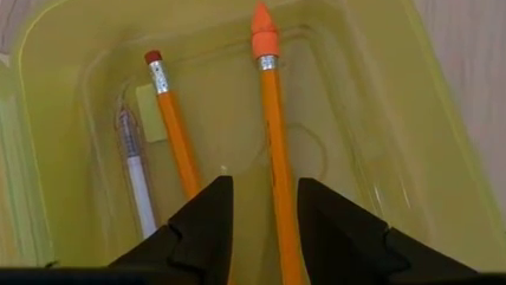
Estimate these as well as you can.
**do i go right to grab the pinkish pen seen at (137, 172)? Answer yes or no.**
no

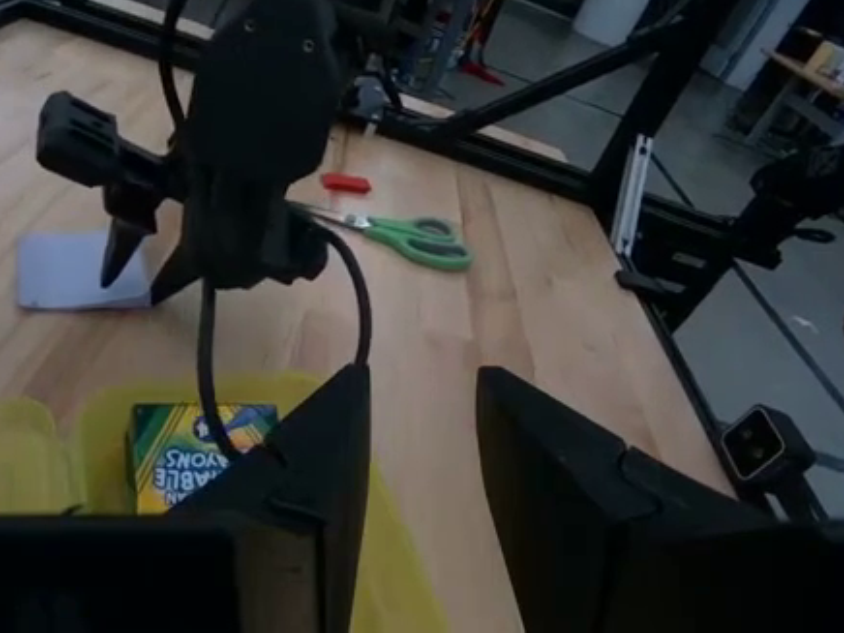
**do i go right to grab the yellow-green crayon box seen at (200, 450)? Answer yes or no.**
no

